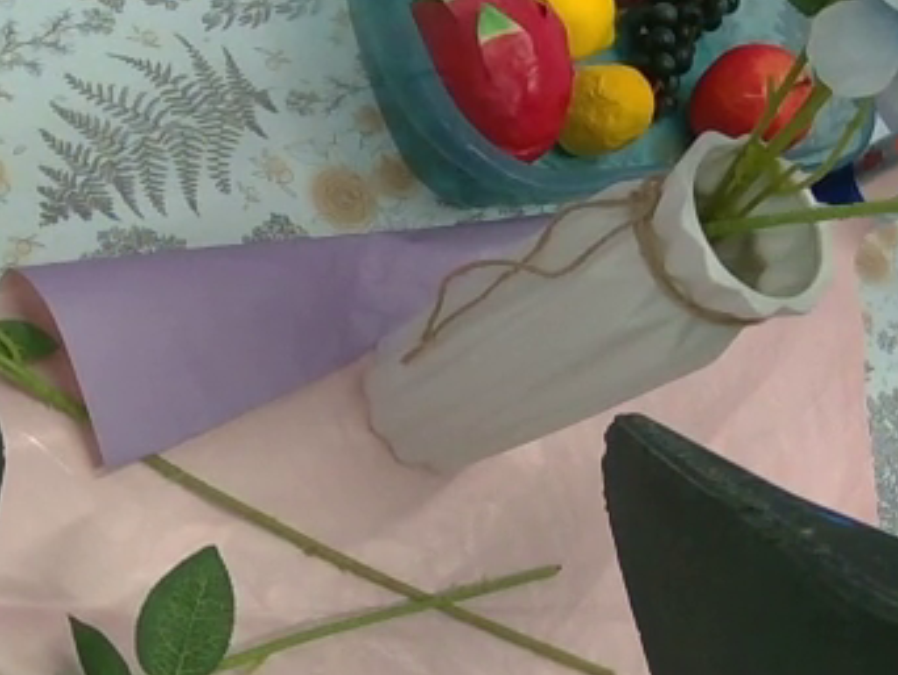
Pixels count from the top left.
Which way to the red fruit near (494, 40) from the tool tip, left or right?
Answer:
Right.
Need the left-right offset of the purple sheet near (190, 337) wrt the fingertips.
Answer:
2.2 inches left.
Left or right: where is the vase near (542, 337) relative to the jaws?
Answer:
Right.
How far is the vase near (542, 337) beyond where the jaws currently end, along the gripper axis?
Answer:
6.9 inches.
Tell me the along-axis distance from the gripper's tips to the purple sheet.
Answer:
8.7 inches.
